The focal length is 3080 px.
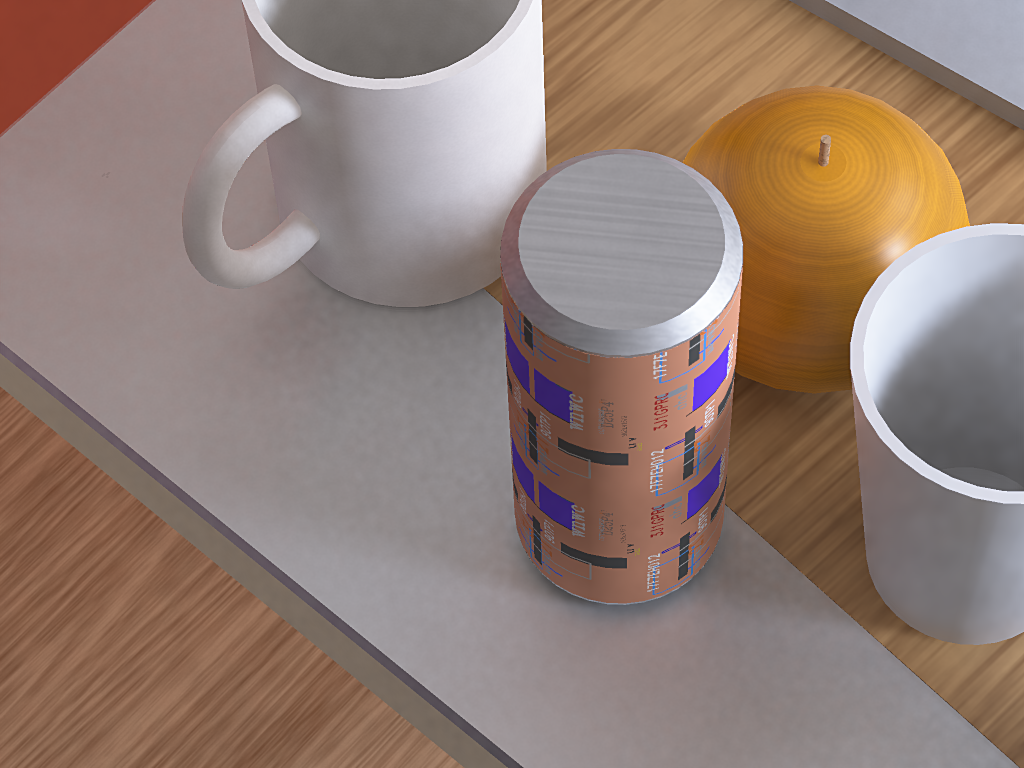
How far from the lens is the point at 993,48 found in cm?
84.3

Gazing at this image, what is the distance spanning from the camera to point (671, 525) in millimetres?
738

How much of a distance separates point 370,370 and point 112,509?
2.745 ft

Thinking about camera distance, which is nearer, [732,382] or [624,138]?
[732,382]

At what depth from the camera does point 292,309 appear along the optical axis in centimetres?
82.0

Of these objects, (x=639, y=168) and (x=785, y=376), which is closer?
(x=639, y=168)

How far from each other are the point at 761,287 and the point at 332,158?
0.111 m

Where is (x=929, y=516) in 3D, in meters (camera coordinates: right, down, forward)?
(0.095, 0.030, 0.698)

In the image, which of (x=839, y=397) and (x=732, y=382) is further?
(x=839, y=397)

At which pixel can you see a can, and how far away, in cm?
(620, 370), 66.6 cm

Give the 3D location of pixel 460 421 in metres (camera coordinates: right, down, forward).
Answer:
(-0.013, 0.010, 0.802)

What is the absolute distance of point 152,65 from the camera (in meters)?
0.859

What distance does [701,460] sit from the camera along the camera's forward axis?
0.719 meters

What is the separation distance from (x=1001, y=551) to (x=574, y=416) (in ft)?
0.340

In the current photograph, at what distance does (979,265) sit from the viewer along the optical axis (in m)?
0.718

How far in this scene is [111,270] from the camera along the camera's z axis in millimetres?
827

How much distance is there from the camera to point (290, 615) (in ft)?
2.620

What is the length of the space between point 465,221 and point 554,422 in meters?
0.107
